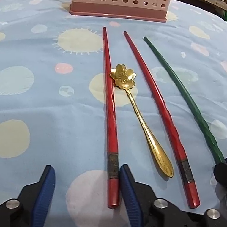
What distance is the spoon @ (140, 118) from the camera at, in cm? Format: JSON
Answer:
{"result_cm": 16.3}
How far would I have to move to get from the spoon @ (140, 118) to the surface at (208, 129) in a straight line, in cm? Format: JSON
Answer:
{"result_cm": 7.2}
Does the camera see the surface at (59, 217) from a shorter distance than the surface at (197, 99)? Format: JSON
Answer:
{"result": true}
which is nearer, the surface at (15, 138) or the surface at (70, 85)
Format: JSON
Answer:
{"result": "surface at (15, 138)"}
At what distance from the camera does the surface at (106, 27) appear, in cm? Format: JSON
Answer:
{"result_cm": 26.2}
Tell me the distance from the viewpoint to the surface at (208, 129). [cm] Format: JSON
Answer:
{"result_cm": 16.5}
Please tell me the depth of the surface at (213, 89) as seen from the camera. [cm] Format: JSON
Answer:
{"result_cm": 21.2}
